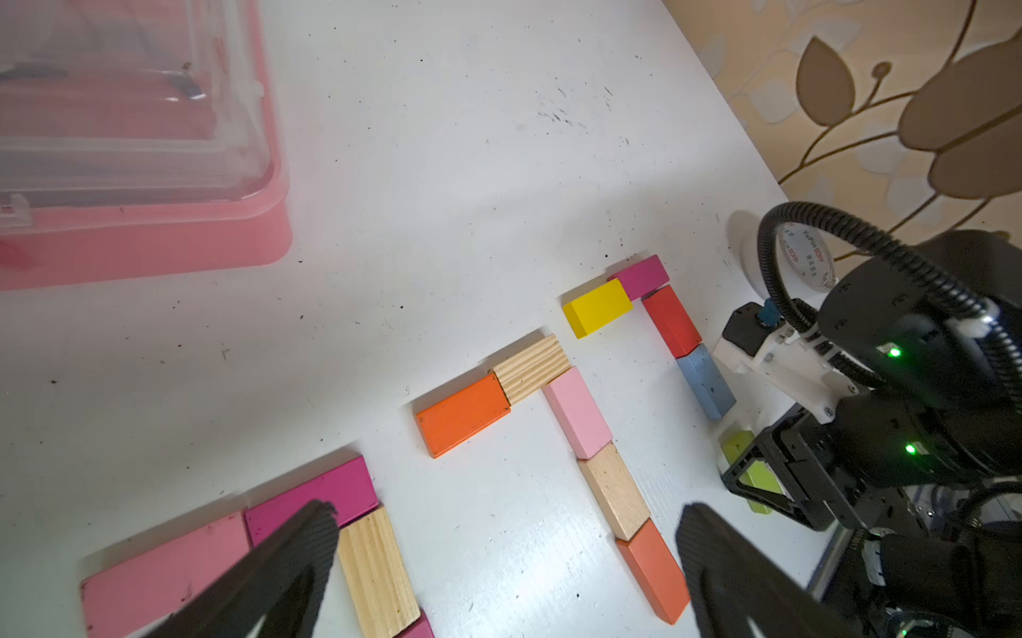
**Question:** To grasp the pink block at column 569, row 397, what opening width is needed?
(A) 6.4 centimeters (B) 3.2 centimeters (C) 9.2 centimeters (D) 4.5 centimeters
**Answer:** (B) 3.2 centimeters

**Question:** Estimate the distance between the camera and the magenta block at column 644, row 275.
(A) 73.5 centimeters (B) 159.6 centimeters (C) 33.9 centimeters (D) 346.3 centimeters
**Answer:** (C) 33.9 centimeters

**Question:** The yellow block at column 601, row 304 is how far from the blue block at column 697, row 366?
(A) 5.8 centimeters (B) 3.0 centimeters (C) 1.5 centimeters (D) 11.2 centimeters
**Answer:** (D) 11.2 centimeters

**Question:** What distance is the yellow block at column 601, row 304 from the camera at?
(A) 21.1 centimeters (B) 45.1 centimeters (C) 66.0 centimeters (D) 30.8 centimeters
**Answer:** (D) 30.8 centimeters

